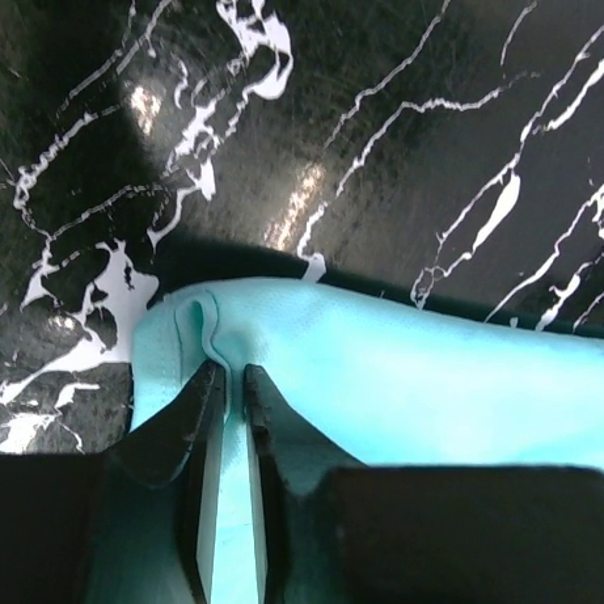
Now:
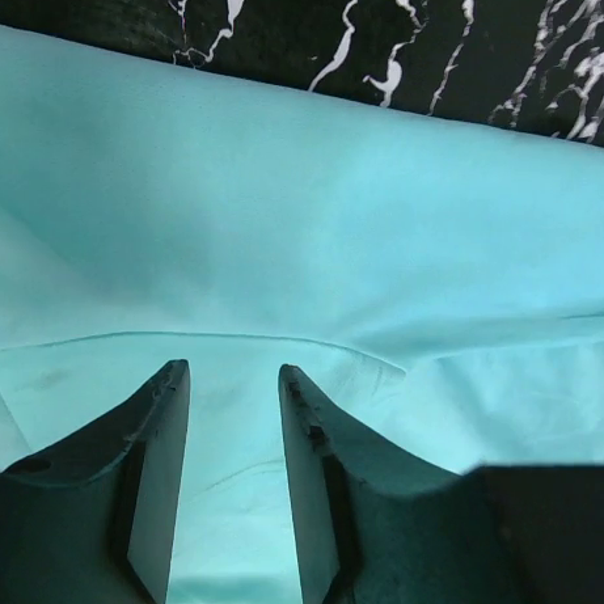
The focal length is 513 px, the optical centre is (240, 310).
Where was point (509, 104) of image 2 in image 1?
out of view
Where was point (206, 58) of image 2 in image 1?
[444, 273]
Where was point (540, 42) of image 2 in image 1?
out of view
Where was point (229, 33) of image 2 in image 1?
[469, 255]
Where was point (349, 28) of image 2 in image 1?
[554, 253]
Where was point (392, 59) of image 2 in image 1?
[576, 274]
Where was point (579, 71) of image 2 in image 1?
out of view
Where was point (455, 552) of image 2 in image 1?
on the gripper
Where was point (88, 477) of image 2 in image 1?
on the gripper
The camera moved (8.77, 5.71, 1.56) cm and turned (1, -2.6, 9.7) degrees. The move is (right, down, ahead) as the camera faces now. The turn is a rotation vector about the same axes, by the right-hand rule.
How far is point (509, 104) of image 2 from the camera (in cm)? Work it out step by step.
In image 1: out of view, so can't triangulate
Depth ≈ 21.8 cm
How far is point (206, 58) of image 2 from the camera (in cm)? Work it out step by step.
In image 1: (444, 273)
Lens distortion: small
With the camera's turn undone = (444, 273) rotated by (-1, 2.6, -9.7) degrees = (462, 245)
Disparity in x = 462 - 206 = 256 px
Pixels from centre = 462 - 240 = 222 px
Depth = (focal length * move right - pixels from centre * move ahead) / disparity = (513 * 8.77 - 222 * 1.56) / 256 = (4499.01 - 346.32) / 256 = 4152.69 / 256 = 16.2 cm
